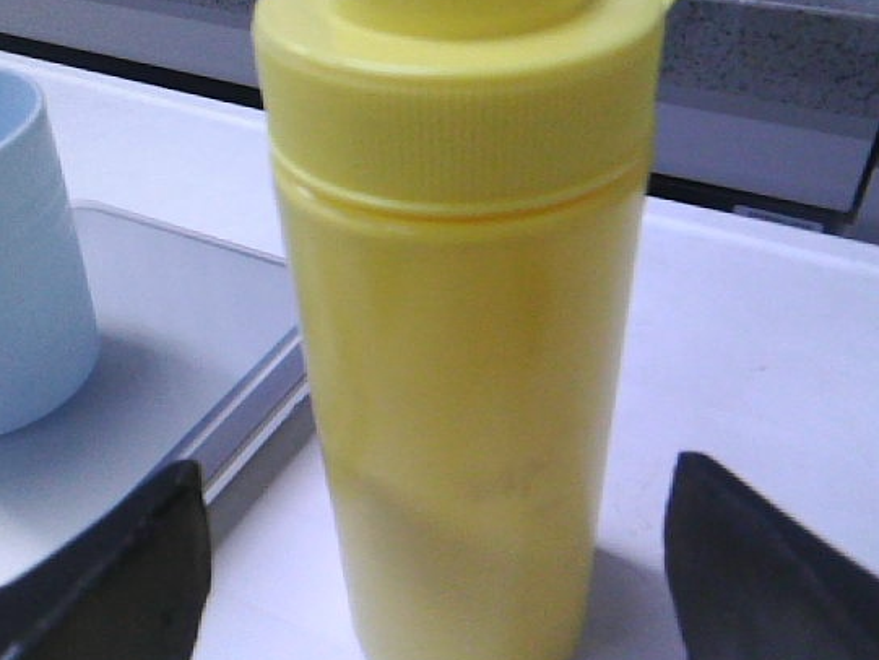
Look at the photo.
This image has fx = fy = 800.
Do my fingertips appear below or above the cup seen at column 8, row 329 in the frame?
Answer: In the frame, the fingertips are below the cup seen at column 8, row 329.
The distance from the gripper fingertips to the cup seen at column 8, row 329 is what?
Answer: The cup is 14.3 centimetres away.
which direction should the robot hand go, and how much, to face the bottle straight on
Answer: 0.0 centimetres right and 6.2 centimetres up.
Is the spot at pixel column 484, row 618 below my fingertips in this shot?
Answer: Yes.
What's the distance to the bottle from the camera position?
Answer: Maybe 9.7 centimetres.
